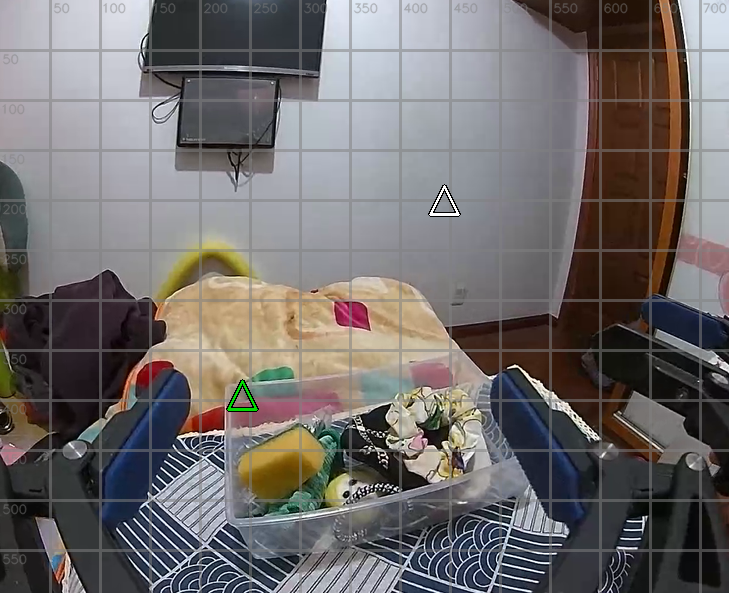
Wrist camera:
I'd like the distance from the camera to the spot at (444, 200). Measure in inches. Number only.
69.8

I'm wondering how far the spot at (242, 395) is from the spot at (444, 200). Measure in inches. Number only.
64.2

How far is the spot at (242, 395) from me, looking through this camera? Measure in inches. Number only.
13.3

